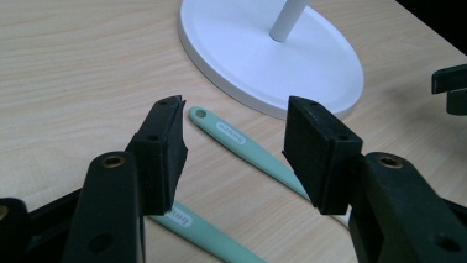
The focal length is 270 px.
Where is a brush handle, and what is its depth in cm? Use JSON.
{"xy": [179, 220], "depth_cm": 14.8}
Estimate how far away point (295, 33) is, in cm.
30.2
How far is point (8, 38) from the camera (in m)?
0.19
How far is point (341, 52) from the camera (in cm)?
30.8
